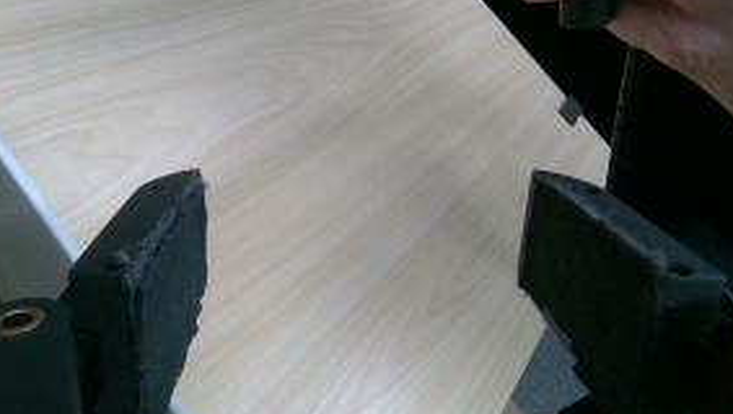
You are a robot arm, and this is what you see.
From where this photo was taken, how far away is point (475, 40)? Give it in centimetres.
53.9 cm

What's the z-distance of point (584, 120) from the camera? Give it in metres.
0.589 m

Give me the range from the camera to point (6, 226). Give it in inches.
6.0 in

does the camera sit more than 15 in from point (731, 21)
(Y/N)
N

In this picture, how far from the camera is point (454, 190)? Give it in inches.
16.2 in

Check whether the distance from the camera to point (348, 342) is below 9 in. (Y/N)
N

